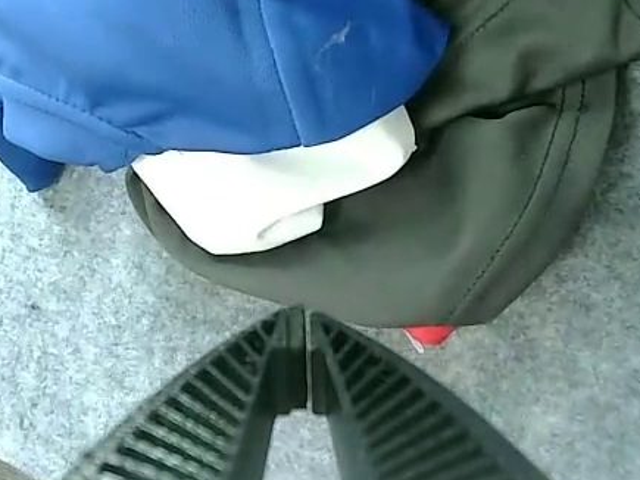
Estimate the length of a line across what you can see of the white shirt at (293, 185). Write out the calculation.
Actual size ~ 8.3 cm
Edges: (166, 210), (402, 165)
Apparent size = sqrt((402 - 166)**2 + (210 - 165)**2) = 240 px
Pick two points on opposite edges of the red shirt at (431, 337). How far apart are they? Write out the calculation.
Actual size ~ 1.4 cm
Edges: (410, 339), (449, 337)
Apparent size = sqrt((449 - 410)**2 + (339 - 337)**2) = 39 px
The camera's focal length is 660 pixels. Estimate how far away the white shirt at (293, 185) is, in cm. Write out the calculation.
Depth = focal length * actual size / apparent size = 660 * 8.3 / 240 = 22.8 cm
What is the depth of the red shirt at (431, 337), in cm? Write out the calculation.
Depth = focal length * actual size / apparent size = 660 * 1.4 / 39 = 23.7 cm
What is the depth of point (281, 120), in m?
0.19
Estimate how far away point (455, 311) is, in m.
0.21
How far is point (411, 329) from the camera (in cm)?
23.1
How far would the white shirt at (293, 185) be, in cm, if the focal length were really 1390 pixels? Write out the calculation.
Depth = focal length * actual size / apparent size = 1390 * 8.3 / 240 = 48.1 cm
